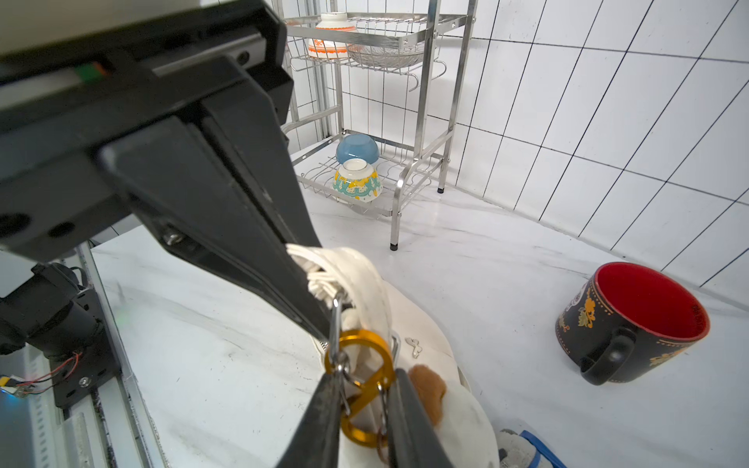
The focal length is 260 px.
The straight-line distance between the gripper tips and the black mug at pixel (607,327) is 36.1 cm.
